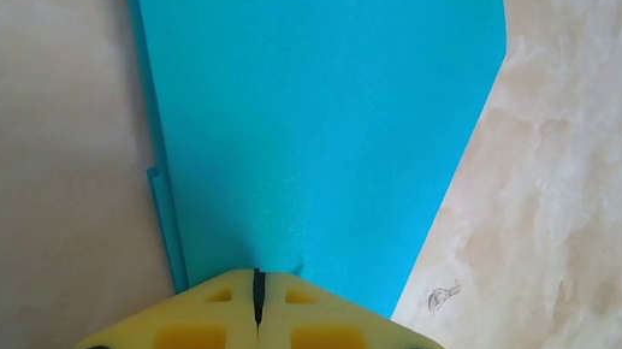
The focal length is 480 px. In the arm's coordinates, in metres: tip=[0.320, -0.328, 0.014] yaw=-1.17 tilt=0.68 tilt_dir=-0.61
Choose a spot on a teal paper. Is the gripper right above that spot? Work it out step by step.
Teal paper: pixel (323, 74)
Spot straight below the gripper: (250, 293)
Error right in the picture ≈ 0.015 m
Error up in the picture ≈ 0.044 m
Picture right, in the arm's axes = (cos(yaw), sin(yaw)) = (cos(-1.17), sin(-1.17)) = (0.390, -0.921)
Picture up, in the arm's axes = (-sin(yaw), cos(yaw)) = (0.921, 0.390)
Move = error right * picture right + error up * picture up = 0.015 * (0.390, -0.921) + 0.044 * (0.921, 0.390) = (0.046, 0.003) m
New position = tip + move = (0.320, -0.328) + (0.046, 0.003) = (0.366, -0.325) m
Distance to move = sqrt(0.046^2 + 0.003^2) = 0.046 m
Lined up (within 0.02 m)? 0.046 >= 0.02, so no
